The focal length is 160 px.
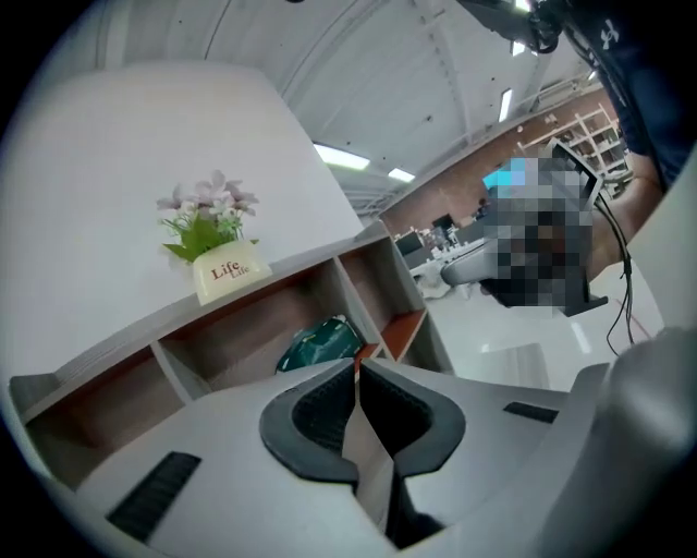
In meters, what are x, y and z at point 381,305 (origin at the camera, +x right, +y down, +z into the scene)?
(0.124, 0.086, 0.570)

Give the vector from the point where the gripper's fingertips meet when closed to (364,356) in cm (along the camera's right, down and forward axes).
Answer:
(2.7, 9.7, 20.1)

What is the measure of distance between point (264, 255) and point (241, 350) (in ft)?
0.69

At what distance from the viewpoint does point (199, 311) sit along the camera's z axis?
159 mm

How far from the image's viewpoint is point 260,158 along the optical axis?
1.413 feet

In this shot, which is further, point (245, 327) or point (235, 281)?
point (245, 327)

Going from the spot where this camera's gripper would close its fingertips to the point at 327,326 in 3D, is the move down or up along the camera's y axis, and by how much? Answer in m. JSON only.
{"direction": "down", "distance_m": 0.039}

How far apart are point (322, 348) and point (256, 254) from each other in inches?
7.76

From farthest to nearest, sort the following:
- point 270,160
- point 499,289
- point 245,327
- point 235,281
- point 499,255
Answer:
point 270,160
point 245,327
point 235,281
point 499,289
point 499,255

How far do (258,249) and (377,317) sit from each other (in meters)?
0.41

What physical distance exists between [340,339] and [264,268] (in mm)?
190

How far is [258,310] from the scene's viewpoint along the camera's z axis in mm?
318

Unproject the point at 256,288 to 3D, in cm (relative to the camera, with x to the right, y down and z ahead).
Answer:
(-12.4, 1.0, 21.1)

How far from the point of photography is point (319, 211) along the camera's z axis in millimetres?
515

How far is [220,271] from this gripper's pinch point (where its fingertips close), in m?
0.22

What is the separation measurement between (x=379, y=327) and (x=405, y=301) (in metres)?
0.13

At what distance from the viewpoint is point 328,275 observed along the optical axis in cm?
35.1

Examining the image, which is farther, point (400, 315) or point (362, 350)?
point (400, 315)

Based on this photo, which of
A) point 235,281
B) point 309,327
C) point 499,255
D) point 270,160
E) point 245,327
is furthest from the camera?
point 270,160

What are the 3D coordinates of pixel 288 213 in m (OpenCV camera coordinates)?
(-0.165, -0.193, 0.435)

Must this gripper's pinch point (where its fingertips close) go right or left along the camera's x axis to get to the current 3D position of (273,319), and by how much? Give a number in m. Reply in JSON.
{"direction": "left", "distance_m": 0.162}

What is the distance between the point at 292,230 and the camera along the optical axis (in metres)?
0.43

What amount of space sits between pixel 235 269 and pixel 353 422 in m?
0.44

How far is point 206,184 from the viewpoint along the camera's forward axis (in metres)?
0.18

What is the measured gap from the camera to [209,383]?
21.4 cm

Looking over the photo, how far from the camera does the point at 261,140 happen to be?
17.99 inches

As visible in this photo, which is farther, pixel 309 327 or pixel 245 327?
pixel 309 327
